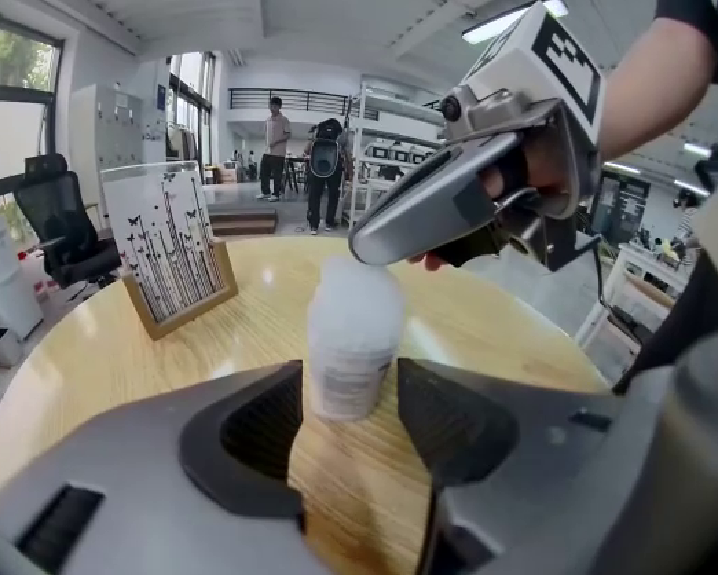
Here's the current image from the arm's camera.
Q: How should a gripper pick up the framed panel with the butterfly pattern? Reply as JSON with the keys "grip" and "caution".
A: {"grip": "Close gently on the frame at its edge and lift it upright", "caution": "Avoid squeezing or scratching the clear panel, and don't let it tip over"}
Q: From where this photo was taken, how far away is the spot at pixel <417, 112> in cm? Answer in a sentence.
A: The spot at pixel <417, 112> sits 241.6 centimeters from the camera.
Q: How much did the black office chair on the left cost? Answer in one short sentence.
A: The photo can't show what the chair cost.
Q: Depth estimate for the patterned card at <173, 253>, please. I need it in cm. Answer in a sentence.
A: In camera coordinates, the patterned card at <173, 253> has a depth of 13.9 centimeters.
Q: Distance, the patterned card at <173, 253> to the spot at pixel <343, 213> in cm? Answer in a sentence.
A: From the patterned card at <173, 253> to the spot at pixel <343, 213> it is 329.9 centimeters.
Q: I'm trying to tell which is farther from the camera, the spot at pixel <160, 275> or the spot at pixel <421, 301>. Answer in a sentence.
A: Of the spot at pixel <160, 275> and the spot at pixel <421, 301>, the more remote from the camera is the spot at pixel <421, 301>.
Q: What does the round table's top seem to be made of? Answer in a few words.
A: Light wood, or a wood-look laminate
